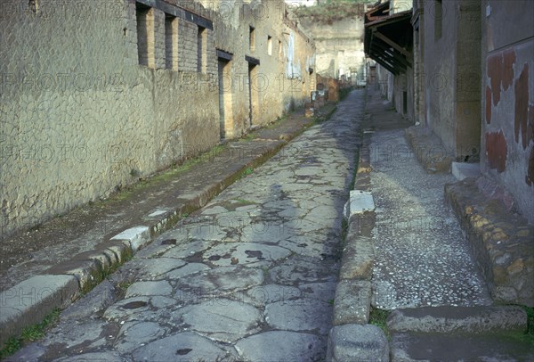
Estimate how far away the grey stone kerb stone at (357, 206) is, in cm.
487.1
